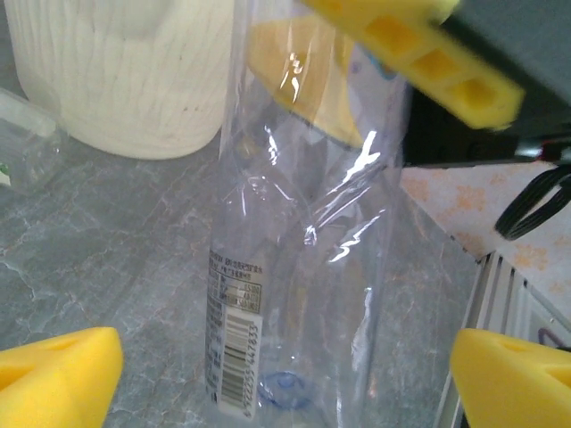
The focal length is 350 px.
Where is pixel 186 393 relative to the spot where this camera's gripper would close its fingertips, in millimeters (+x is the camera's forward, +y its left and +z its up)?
(175, 74, -103)

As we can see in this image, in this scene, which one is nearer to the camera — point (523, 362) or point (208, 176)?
point (523, 362)

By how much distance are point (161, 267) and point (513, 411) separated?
287 millimetres

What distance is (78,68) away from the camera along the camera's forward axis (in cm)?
27.6

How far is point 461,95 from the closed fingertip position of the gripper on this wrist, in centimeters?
7.5

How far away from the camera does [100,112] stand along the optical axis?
0.31 m

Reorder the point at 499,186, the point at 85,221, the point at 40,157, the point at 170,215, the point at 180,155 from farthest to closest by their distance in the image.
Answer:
the point at 499,186 > the point at 180,155 > the point at 170,215 > the point at 85,221 > the point at 40,157

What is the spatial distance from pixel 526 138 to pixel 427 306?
40.1cm

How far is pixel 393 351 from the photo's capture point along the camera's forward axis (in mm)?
389

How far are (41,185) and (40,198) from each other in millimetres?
11

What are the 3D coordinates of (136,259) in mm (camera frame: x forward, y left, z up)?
(306, 127, -39)

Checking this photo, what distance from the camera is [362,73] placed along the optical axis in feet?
0.46

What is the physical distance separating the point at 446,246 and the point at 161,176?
445 millimetres

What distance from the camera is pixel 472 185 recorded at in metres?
0.60

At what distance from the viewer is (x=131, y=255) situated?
12.04 inches

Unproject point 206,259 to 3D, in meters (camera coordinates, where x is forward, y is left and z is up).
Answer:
(0.339, 0.072, -0.043)

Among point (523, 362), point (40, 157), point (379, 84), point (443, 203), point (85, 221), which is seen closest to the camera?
point (523, 362)

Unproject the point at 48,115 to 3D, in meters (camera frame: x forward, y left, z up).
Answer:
(0.286, 0.191, 0.082)

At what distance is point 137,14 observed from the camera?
236mm

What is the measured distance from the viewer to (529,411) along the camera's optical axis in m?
0.07

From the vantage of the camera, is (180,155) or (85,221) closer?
(85,221)

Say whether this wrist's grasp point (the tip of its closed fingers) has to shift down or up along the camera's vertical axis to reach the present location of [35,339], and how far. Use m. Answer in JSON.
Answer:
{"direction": "down", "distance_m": 0.052}

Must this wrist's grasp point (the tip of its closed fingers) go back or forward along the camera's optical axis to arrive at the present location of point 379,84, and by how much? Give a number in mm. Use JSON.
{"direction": "forward", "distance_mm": 49}

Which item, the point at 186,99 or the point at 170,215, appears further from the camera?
the point at 170,215

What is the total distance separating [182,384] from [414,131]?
0.25 m

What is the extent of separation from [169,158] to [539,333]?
0.61m

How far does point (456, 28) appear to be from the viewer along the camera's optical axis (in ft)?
0.20
